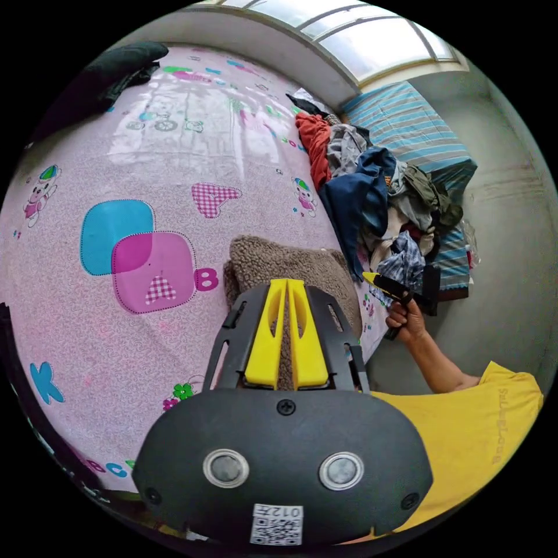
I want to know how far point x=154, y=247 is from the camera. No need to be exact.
around 22 centimeters

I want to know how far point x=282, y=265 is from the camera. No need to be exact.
around 28 centimeters

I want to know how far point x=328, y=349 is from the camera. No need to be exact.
around 7 centimeters

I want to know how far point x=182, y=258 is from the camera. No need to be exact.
around 25 centimeters

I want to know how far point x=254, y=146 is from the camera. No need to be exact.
around 39 centimeters

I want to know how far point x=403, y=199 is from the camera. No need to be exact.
around 73 centimeters

